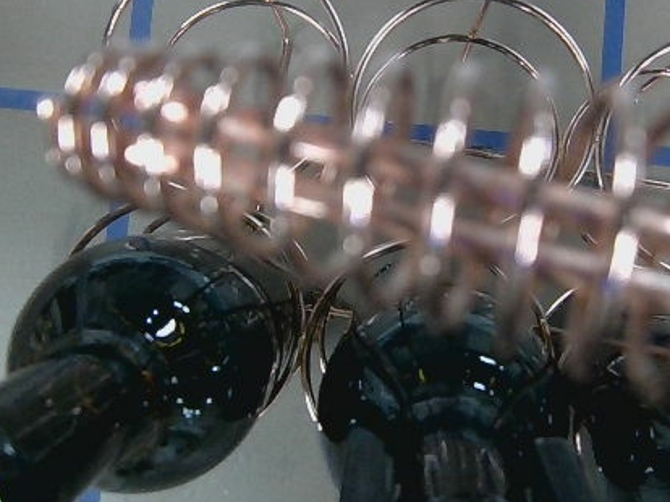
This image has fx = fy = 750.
(1) The spot at pixel <542, 342> is how far from the camera? I need it in centimetres. Number only.
Solution: 20.3
(2) Is the spot at pixel <182, 161> out past 26 cm from the camera? Write 1 for yes and 0 for no.
Solution: 0
(3) The spot at pixel <284, 285> or the spot at pixel <617, 269>, farther from camera?
Solution: spot at pixel <284, 285>
(4) The spot at pixel <271, 311> or the spot at pixel <162, 8>: which one is nearer the camera?
Solution: spot at pixel <271, 311>
(5) Please verify whether the lens is less than 9 cm from the spot at pixel <209, 434>. Write 1 for yes and 0 for no.
Solution: 0
(6) Distance of the spot at pixel <271, 311> relative to the spot at pixel <182, 161>? I need it in centimetres. Number only.
Solution: 5.3
(7) Determine the distance from the spot at pixel <617, 269> to the spot at pixel <284, 285>. I need it in centimetres. Number only.
Solution: 11.3
